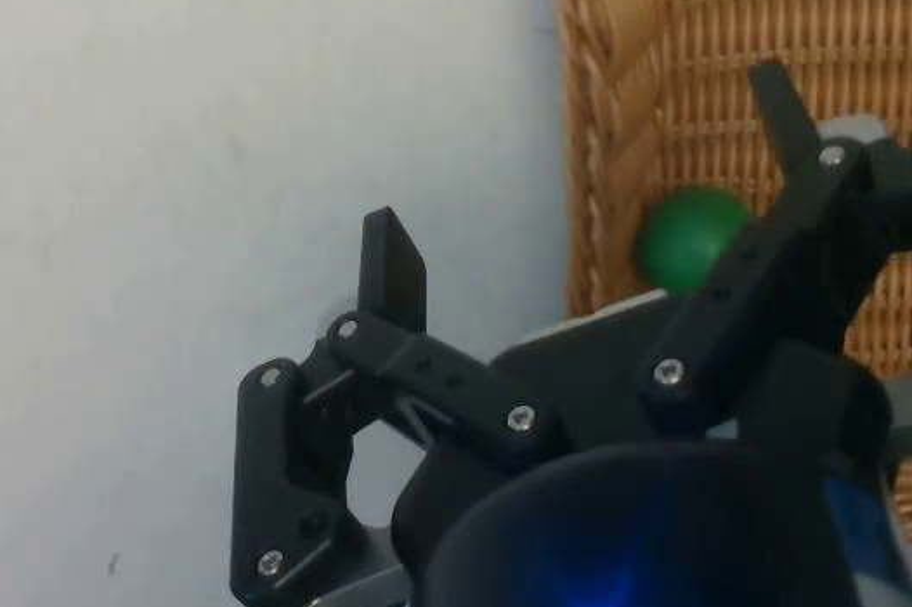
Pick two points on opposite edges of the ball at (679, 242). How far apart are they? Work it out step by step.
Real size ≈ 4.1 cm
Opposite edges: (650, 282), (718, 190)
Apparent size = √((718 − 650)² + (282 − 190)²) = 114 px
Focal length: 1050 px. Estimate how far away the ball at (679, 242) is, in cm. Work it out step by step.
Depth = focal length × real size / apparent size = 1050 × 4.1 / 114 = 37.8 cm
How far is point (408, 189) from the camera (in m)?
0.417
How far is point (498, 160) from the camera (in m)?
0.408
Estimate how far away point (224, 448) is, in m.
0.490
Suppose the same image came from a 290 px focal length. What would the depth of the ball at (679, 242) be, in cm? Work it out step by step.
Depth = focal length × real size / apparent size = 290 × 4.1 / 114 = 10.4 cm
